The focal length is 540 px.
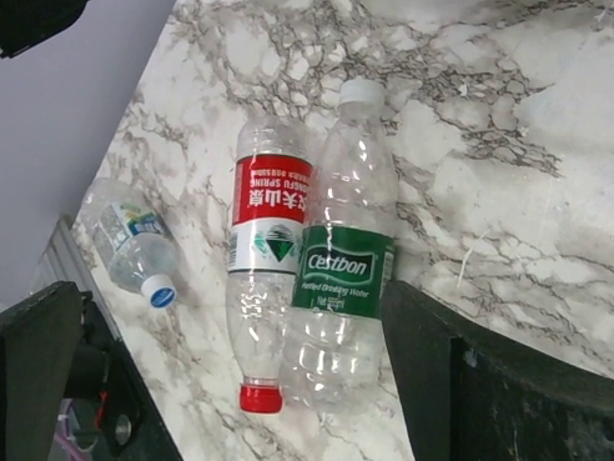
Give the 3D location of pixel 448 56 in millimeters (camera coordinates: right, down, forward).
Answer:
(99, -123, 393)

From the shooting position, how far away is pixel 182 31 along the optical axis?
0.661 metres

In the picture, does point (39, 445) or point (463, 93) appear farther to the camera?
point (463, 93)

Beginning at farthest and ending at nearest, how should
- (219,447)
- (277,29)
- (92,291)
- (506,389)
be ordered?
1. (92,291)
2. (277,29)
3. (219,447)
4. (506,389)

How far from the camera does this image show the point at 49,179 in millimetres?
751

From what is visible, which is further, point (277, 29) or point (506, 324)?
point (277, 29)

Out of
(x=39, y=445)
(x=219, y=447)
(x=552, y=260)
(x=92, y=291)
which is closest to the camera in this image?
(x=39, y=445)

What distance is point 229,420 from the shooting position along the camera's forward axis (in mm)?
470

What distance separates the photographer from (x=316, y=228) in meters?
0.363

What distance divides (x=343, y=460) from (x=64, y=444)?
43.6 centimetres

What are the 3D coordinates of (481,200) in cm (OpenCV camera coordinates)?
(10.9, -1.9, 35.5)

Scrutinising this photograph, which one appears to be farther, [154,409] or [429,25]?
[154,409]

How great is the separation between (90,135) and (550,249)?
64.0 cm

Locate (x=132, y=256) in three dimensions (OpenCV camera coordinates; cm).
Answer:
(-17.4, 2.6, 52.6)

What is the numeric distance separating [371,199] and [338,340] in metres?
0.096

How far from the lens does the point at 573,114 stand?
32.8cm

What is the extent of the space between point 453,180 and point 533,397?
0.310 m

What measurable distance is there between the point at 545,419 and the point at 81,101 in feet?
2.504

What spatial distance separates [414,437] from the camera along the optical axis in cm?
12.5

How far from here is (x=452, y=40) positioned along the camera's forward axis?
1.289ft

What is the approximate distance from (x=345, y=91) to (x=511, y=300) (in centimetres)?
17.8

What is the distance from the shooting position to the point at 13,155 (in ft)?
2.314

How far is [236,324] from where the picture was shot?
1.323 ft
